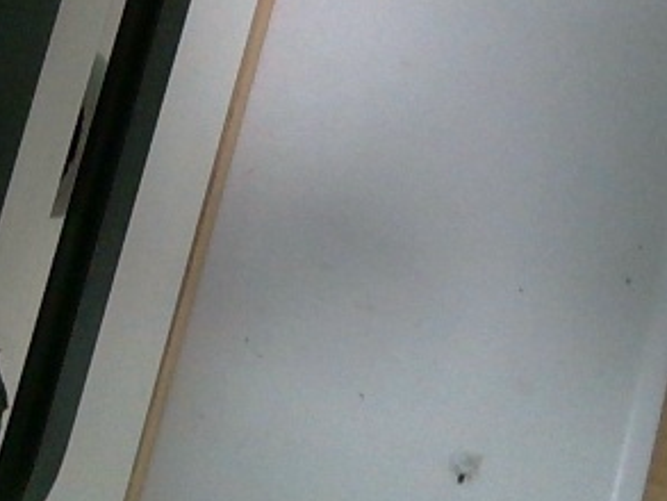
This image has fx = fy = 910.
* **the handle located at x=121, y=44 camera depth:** 16.1 centimetres.
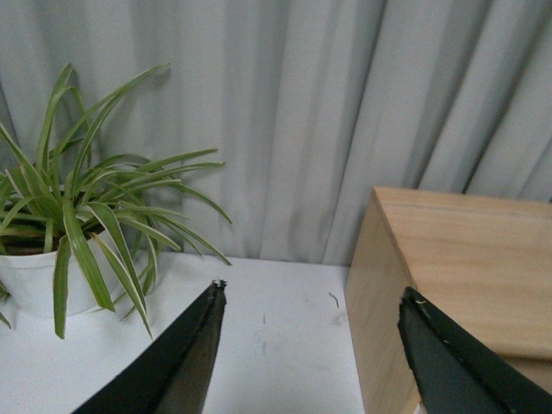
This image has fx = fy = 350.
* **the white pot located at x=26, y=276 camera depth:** 42.9 centimetres.
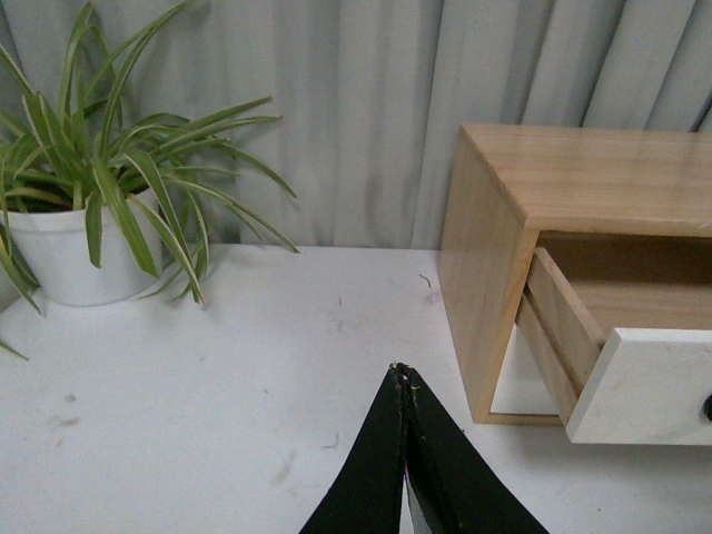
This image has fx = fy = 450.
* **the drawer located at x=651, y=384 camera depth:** 22.2 centimetres.
